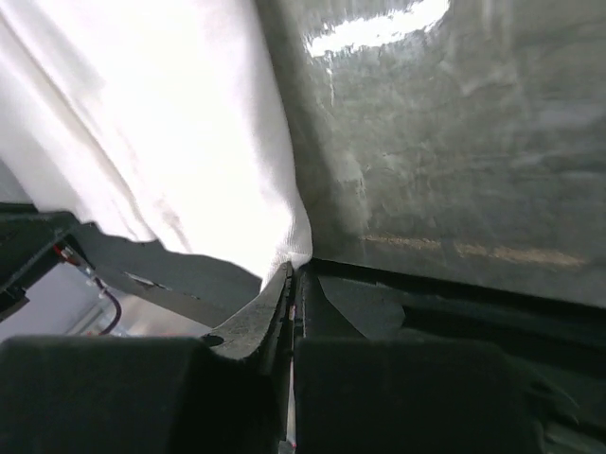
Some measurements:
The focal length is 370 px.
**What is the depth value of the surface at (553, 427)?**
14.2 centimeters

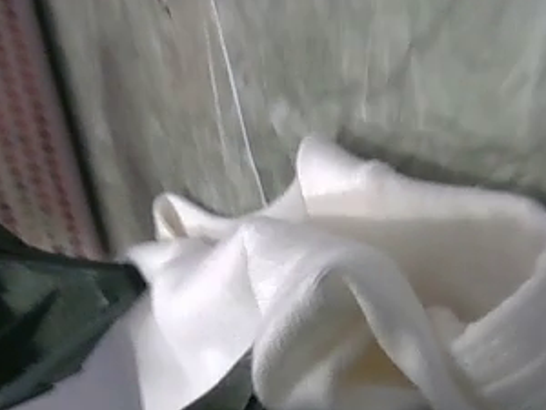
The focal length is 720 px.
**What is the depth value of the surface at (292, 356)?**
10.2 centimeters

